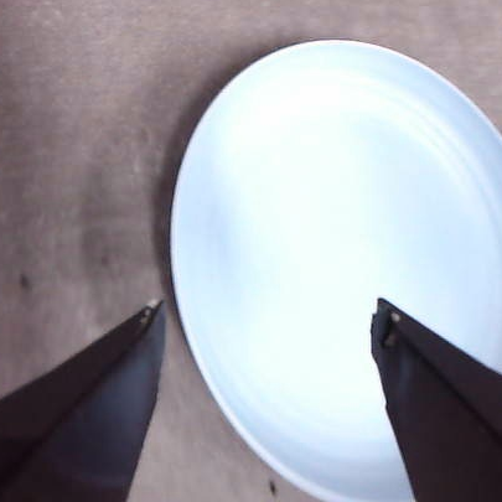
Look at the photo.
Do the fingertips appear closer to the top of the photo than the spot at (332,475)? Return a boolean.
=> True.
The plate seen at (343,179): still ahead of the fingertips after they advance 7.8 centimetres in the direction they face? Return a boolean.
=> True
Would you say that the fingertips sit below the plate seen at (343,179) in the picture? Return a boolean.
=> True.
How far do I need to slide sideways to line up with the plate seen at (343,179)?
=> About 37 millimetres to the right.
